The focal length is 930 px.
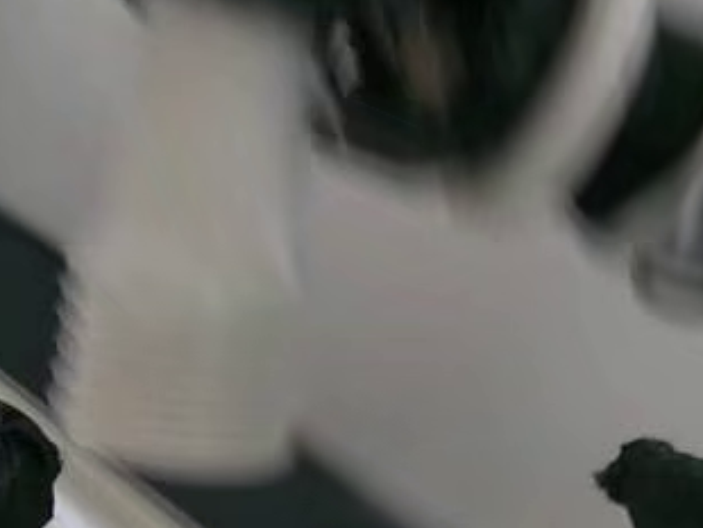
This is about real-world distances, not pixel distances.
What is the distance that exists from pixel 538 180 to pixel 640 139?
26mm

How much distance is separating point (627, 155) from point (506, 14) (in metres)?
0.054

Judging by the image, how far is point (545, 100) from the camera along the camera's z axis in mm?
178

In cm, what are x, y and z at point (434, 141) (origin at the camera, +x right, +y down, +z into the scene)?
(1.6, -2.3, 18.4)

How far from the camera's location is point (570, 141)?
0.187 meters

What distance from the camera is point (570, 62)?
6.88 inches

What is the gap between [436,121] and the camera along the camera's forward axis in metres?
0.180

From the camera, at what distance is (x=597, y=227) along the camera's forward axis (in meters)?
0.219

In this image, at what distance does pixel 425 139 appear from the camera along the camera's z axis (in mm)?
184

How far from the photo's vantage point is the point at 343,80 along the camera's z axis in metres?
0.172

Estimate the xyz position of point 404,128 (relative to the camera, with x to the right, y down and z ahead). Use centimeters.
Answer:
(1.0, -2.5, 18.2)

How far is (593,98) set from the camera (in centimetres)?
18.1

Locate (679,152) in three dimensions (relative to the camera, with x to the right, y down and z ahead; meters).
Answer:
(0.070, -0.023, 0.207)

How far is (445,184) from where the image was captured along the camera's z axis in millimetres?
193
